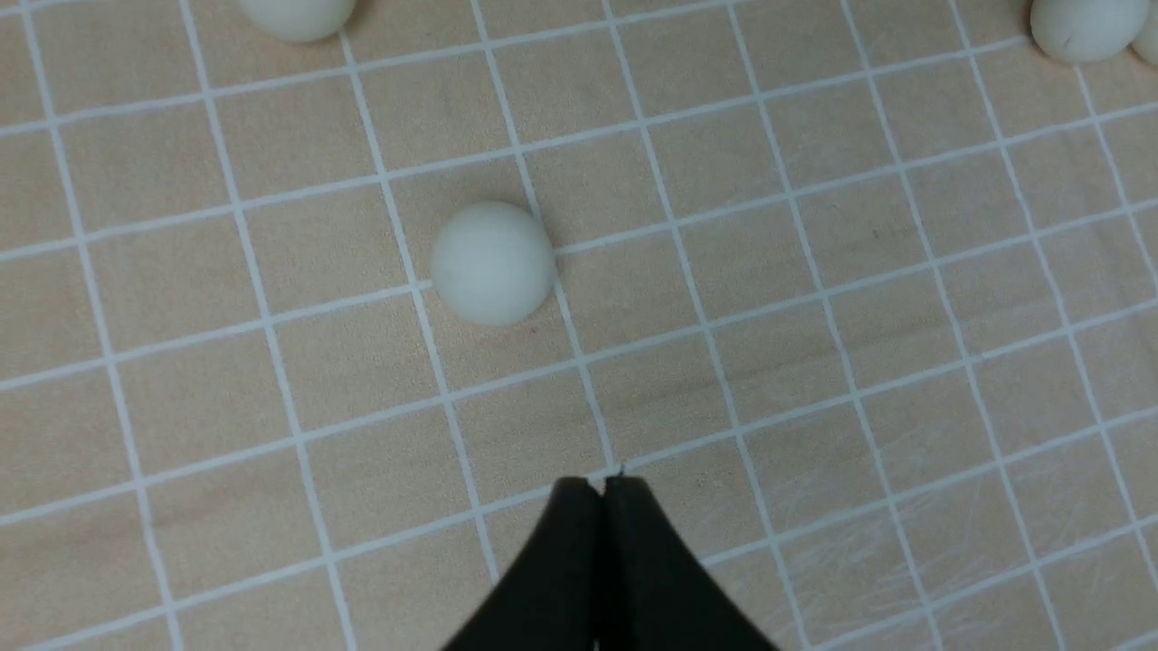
The width across the white ball at (492, 259) works out to 3.8 cm.
